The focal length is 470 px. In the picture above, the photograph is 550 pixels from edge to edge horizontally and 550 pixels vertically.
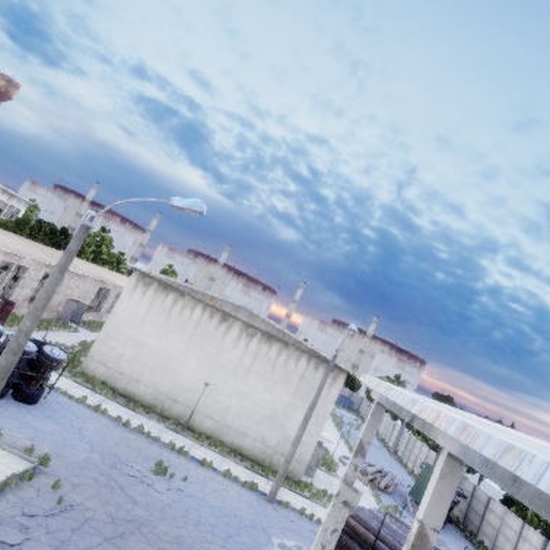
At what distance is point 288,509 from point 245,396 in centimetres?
798

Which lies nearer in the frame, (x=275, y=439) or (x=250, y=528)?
(x=250, y=528)

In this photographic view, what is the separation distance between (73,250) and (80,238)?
1.07 feet

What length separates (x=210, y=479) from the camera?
25.1 meters

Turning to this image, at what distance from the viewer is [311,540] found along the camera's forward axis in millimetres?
23289

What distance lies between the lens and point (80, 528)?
1572 cm

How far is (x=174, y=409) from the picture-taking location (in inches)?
1256

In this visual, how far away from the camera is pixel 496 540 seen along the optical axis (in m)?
36.2

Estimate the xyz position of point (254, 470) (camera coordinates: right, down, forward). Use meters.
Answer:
(-1.14, 12.04, 29.50)

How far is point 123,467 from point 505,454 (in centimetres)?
1972

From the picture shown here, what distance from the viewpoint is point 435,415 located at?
8211mm

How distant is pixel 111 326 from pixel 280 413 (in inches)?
509

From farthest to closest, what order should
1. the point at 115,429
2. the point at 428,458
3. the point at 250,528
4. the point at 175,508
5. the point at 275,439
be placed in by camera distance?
1. the point at 428,458
2. the point at 275,439
3. the point at 115,429
4. the point at 250,528
5. the point at 175,508

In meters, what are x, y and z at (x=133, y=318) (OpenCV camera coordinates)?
(-9.55, 2.98, 32.77)

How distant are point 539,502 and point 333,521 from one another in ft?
36.9

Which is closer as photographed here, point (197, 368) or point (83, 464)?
point (83, 464)

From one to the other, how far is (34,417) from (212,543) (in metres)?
10.1

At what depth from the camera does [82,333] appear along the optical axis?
1854 inches

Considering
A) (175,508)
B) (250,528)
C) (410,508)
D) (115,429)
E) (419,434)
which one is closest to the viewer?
(175,508)

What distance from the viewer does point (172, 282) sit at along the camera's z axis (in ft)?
108

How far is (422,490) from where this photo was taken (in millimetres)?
41869

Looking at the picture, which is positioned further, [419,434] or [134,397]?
[419,434]

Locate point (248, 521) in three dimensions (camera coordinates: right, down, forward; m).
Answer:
(-1.12, 11.31, 22.10)
